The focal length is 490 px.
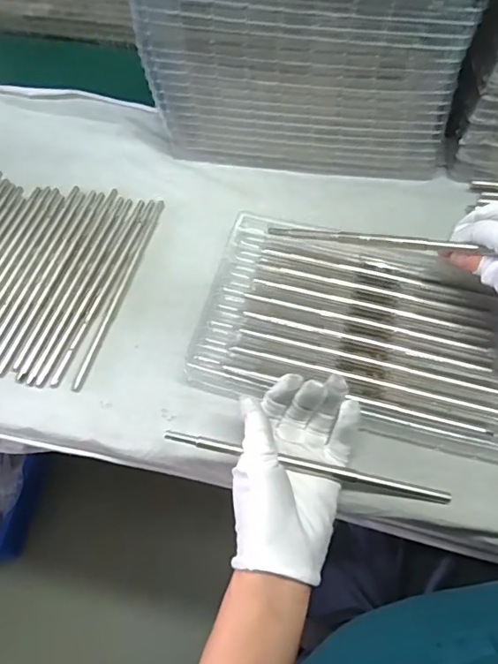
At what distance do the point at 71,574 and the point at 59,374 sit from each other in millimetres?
759

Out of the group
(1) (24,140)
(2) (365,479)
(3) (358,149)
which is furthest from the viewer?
(1) (24,140)

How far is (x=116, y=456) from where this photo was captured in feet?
1.32

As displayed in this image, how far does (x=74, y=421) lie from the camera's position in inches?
16.06

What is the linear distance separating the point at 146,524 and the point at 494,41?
941mm

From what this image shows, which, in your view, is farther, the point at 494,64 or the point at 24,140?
the point at 24,140

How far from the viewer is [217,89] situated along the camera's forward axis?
1.503 feet

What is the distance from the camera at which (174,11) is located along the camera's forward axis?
1.326ft

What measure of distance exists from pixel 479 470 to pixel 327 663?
0.19 m

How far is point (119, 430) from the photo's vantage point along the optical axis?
40.3cm

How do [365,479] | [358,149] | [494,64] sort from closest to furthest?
[365,479] < [494,64] < [358,149]

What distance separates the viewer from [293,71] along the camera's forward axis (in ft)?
1.39

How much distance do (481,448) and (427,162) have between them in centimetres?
28.4

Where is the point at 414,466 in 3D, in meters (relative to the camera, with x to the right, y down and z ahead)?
(0.128, 0.104, 0.379)

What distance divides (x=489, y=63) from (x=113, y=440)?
0.44 meters

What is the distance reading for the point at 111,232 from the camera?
496mm

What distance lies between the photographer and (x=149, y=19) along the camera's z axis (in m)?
0.41

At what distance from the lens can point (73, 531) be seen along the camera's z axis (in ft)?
3.29

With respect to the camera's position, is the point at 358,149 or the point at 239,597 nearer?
the point at 239,597

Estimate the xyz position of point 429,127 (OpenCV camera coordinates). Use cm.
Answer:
(16.9, -19.1, 46.1)

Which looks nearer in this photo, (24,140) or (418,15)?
(418,15)

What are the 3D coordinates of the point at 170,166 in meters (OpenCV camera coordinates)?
(-0.084, -0.178, 0.530)

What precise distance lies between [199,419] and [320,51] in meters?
0.32
